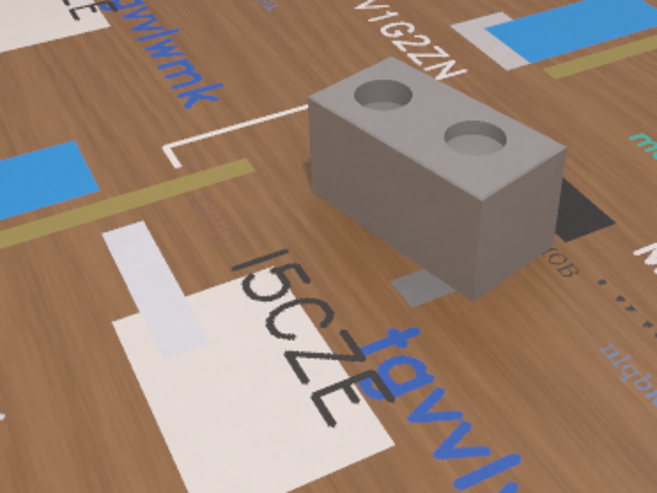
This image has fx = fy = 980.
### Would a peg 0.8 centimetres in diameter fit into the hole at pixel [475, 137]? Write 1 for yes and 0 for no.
1

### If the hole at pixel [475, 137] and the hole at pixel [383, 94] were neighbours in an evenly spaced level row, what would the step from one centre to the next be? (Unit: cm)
3.1

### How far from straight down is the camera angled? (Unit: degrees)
49

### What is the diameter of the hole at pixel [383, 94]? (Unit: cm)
1.6

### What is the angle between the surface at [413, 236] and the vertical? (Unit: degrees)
0

